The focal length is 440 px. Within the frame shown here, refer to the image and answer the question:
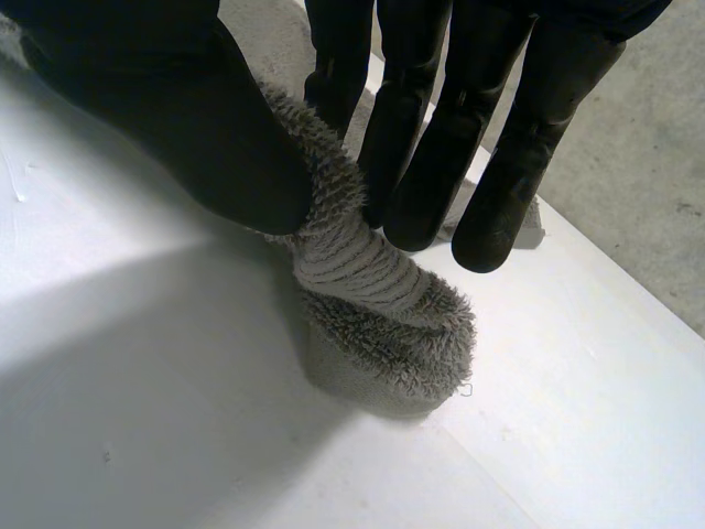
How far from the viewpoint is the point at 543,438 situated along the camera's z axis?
0.207 metres

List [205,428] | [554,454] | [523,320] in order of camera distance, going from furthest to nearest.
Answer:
[523,320] → [554,454] → [205,428]

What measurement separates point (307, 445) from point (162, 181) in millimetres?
119

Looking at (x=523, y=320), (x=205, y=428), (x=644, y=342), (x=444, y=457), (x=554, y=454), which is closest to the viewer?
(x=205, y=428)

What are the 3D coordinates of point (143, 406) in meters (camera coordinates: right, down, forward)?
(-0.054, 0.039, 0.115)

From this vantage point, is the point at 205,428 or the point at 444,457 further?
the point at 444,457

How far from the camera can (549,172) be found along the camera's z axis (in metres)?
0.623

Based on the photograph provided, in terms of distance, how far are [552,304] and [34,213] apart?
0.329 m

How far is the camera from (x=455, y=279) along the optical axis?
27.1 centimetres

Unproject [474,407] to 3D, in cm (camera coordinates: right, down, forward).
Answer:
(5.6, 6.6, 19.4)

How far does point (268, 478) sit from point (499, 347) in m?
0.163

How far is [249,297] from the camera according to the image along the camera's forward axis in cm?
16.0

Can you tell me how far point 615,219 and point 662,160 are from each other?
3.61 inches

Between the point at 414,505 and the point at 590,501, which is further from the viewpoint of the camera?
the point at 590,501

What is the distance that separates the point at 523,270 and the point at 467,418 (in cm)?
20.1

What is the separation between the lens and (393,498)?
138mm

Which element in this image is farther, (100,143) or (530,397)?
(530,397)

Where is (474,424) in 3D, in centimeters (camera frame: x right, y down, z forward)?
(5.4, 7.0, 18.6)

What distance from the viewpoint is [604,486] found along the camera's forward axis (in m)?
0.209

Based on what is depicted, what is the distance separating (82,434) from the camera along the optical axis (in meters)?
0.103

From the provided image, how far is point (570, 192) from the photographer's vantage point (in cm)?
61.6

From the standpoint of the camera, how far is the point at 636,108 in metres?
0.553

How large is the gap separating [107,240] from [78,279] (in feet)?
0.063
